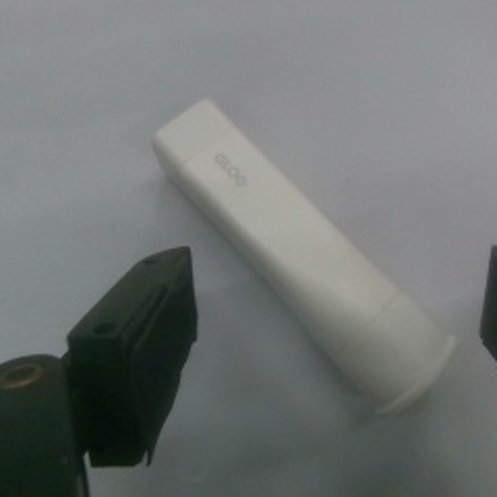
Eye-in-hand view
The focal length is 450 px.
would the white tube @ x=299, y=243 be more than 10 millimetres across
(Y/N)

Y.

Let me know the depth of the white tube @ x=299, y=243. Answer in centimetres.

10.3 centimetres.

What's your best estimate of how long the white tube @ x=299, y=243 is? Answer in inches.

3.4 inches.

